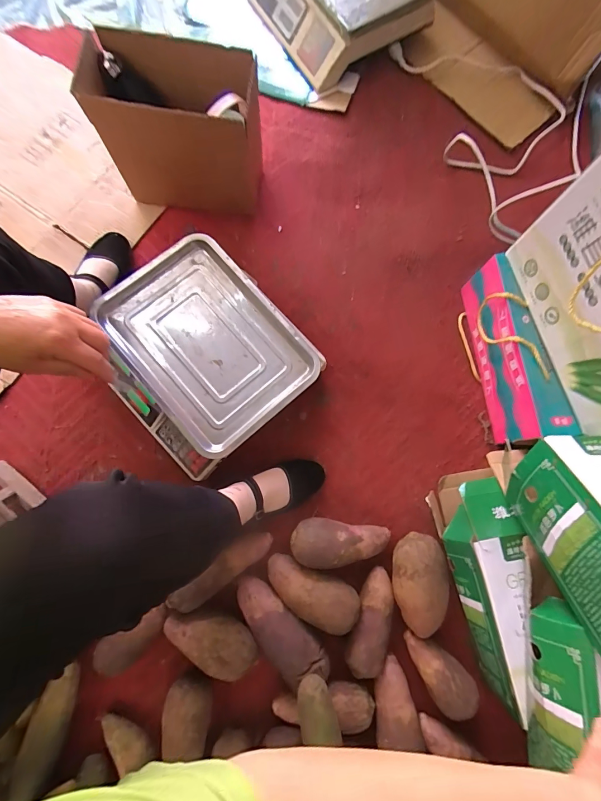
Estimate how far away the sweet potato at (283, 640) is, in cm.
61.3
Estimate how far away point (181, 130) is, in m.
0.619
